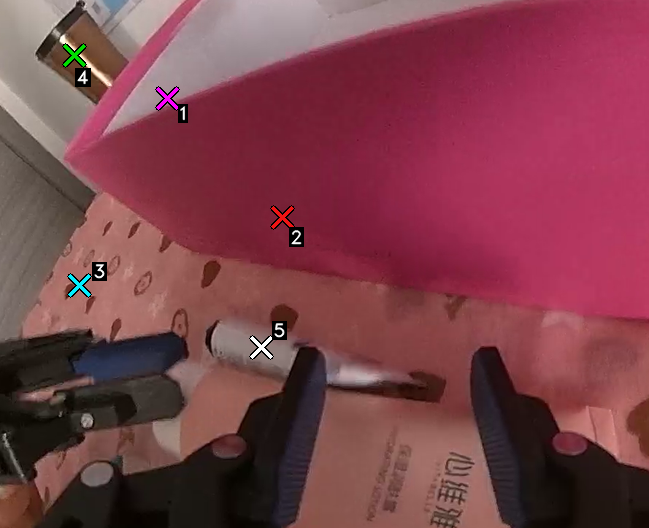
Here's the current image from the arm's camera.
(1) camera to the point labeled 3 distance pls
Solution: about 40.0 cm
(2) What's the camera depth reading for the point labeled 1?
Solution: about 27.0 cm
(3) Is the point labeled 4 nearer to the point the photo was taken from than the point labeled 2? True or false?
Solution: false
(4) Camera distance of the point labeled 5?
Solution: about 16.3 cm
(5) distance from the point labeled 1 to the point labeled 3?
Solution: about 23.0 cm
